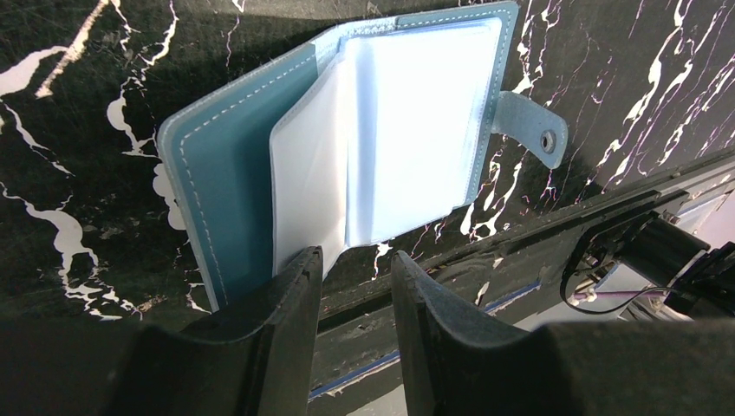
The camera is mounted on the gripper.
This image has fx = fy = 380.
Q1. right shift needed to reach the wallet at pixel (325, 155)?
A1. No

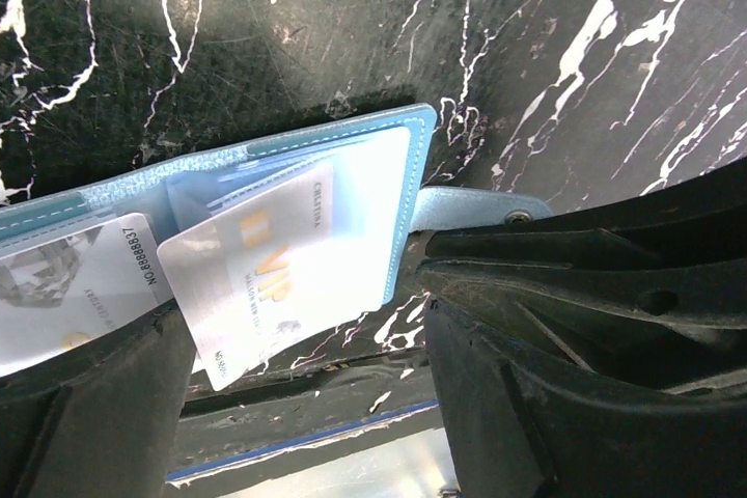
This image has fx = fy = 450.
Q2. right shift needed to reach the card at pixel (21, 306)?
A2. No

